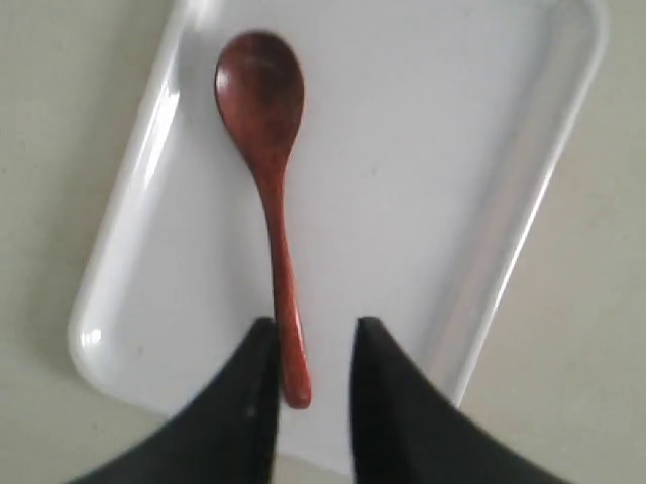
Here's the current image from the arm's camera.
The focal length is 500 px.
Operator: The spoon at pixel <271, 182> is how far from the camera? Tell me briefly.
Robot: Roughly 0.240 m.
Operator: Estimate depth: the tray at pixel <424, 151>. Answer in a sentence.
Robot: The depth is 0.252 m.
Operator: How far off is the spoon at pixel <271, 182> from the tray at pixel <424, 151>? Tell me briefly.
Robot: 0.079 m or so.
Operator: From this vantage point, how far off is pixel <481, 375>? Answer in a sentence.
Robot: Pixel <481, 375> sits about 0.264 m away.
Operator: Give the 3D distance separating pixel <116, 53> and pixel <88, 163>. Answer in a sentence.
Robot: The distance is about 0.055 m.
Operator: Judge whether pixel <116, 53> lies more than 0.6 m away from the camera.
Robot: No
Operator: Tell me the distance between the camera and pixel <571, 291>. Tell me briefly.
Robot: Roughly 0.263 m from the viewpoint.
